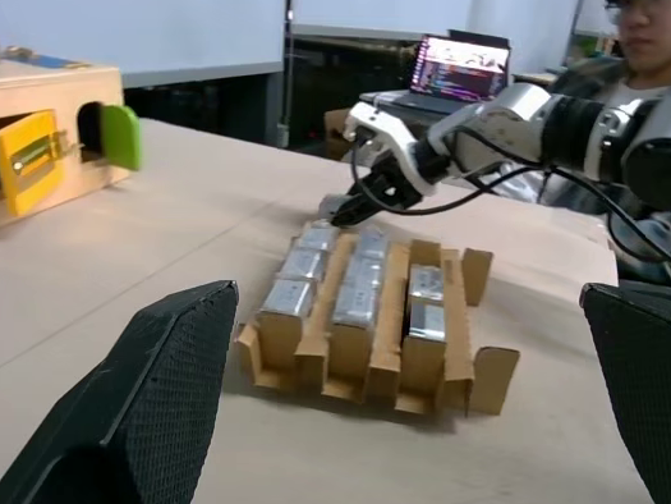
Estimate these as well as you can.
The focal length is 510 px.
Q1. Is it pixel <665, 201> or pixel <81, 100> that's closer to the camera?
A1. pixel <665, 201>

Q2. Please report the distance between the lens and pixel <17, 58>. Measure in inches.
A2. approx. 21 inches

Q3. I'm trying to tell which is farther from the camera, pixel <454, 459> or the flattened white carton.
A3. flattened white carton not visible

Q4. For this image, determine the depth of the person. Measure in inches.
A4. approx. 33 inches

